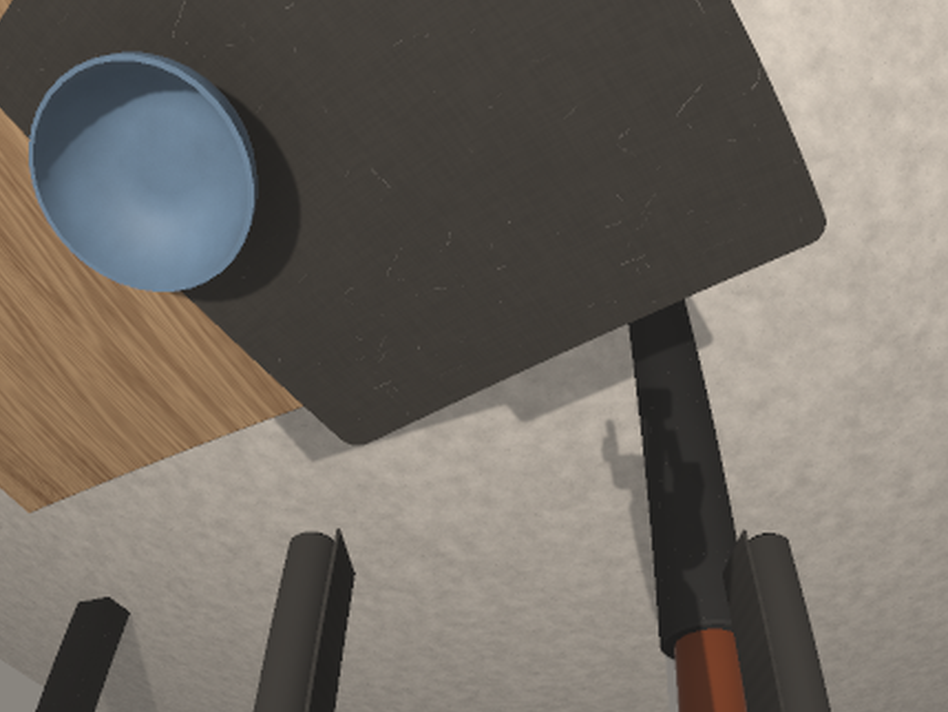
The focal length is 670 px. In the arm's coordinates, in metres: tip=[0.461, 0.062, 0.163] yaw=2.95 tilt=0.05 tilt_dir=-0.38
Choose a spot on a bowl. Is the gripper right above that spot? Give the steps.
Bowl: at (144, 171)
Going straight down, the gripper lands at: (552, 92)
Error right in the picture: about -0.214 m
Error up in the picture: about -0.028 m
Picture right, in the arm's axes = (cos(yaw), sin(yaw)) = (cos(2.95), sin(2.95)) = (-0.982, 0.190)
Picture up, in the arm's axes = (-sin(yaw), cos(yaw)) = (-0.190, -0.982)
Move = error right * picture right + error up * picture up = -0.214 * (-0.982, 0.190) + (-0.028) * (-0.190, -0.982) = (0.215, -0.013) m
Goal = tip + move = (0.461, 0.062) + (0.215, -0.013) = (0.676, 0.049) m
Distance to move = sqrt(0.215^2 + (-0.013)^2) = 0.215 m
Lined up (within 0.02 m)? 0.215 >= 0.02, so no
